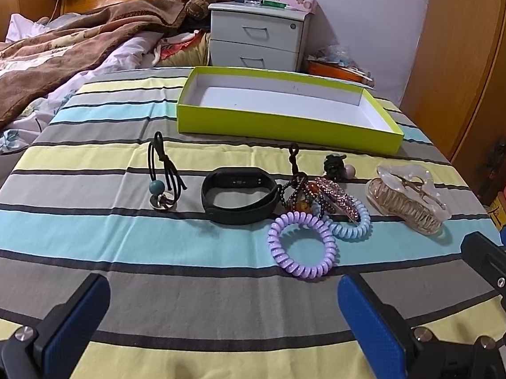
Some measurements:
the black wristband width estimate = 64 mm
distant one of the black wristband, the white nightstand = the white nightstand
